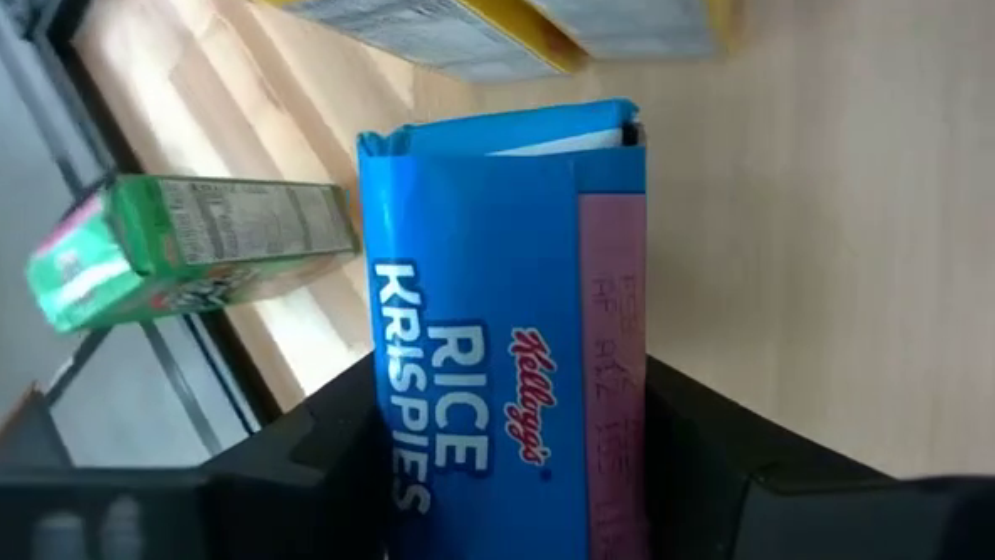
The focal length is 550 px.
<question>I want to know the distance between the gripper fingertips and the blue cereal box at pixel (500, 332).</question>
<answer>Roughly 1.7 in</answer>
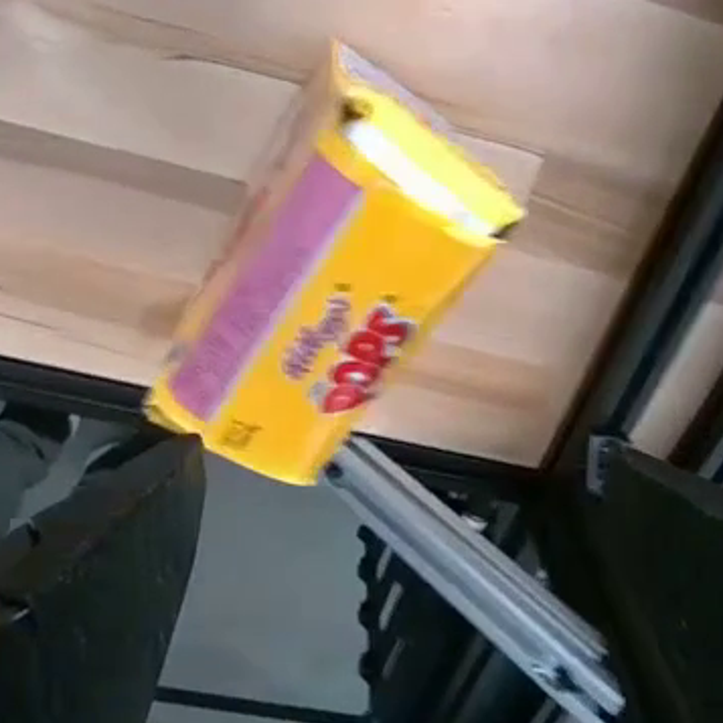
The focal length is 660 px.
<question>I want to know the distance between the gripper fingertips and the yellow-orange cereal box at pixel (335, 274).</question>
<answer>Roughly 1.4 in</answer>
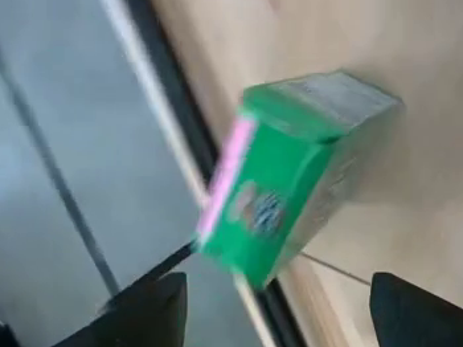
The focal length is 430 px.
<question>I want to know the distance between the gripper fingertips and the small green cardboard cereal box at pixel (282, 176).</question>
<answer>Roughly 1.9 in</answer>
